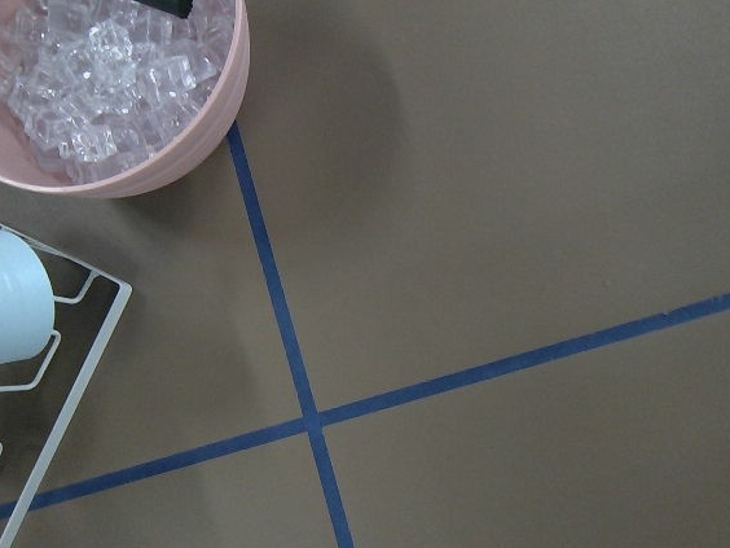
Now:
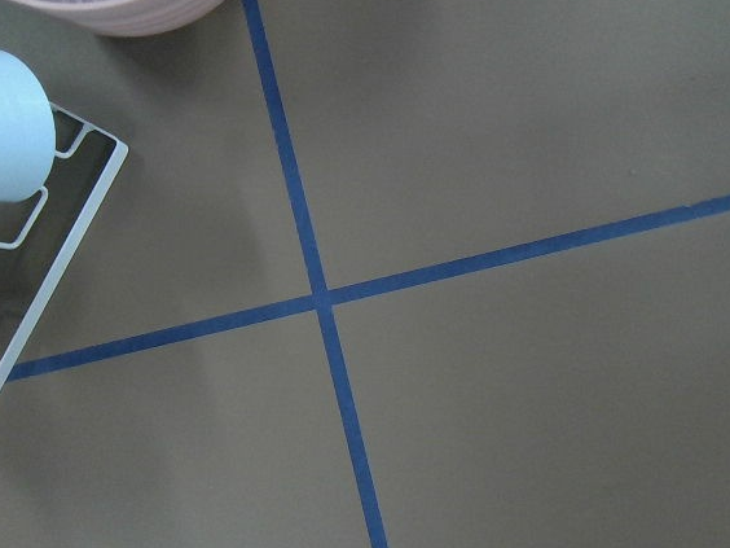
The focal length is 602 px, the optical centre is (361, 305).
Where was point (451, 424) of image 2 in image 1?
[443, 541]
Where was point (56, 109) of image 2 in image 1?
[65, 260]
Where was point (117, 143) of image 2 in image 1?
[120, 285]
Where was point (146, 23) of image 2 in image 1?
[136, 189]
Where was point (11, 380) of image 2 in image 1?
[32, 509]
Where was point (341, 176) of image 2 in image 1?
[325, 303]
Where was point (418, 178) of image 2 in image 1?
[398, 300]
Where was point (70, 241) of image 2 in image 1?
[81, 379]
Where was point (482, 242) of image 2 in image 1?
[462, 359]
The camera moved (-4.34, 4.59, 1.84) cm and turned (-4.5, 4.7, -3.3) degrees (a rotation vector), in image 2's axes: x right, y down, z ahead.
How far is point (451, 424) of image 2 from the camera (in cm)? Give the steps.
Same point in image 1: (443, 541)
Lens distortion: small
Corrected for the turn = (443, 541) rotated by (4.5, -4.7, 3.3) degrees = (380, 489)
Shift in x = 380 - 451 = -71 px
Pixels from centre = 380 - 361 = 19 px
Depth = (focal length * move right - pixels from centre * move ahead) / shift = (602 * (-4.34) - 19 * 1.84) / (-71) = (-2612.68 - 34.96) / (-71) = -2647.64 / (-71) = 37.3 cm
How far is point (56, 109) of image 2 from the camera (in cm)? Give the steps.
Same point in image 1: (65, 260)
Lens distortion: small
Corrected for the turn = (65, 260) rotated by (4.5, -4.7, 3.3) degrees = (2, 189)
Shift in y = 189 - 109 = 80 px
Pixels from centre = 189 - 305 = -116 px
Depth = (focal length * move down - pixels from centre * move ahead) / shift = (602 * 4.59 - (-116) * 1.84) / 80 = (2763.18 - (-213.44)) / 80 = 2976.62 / 80 = 37.2 cm
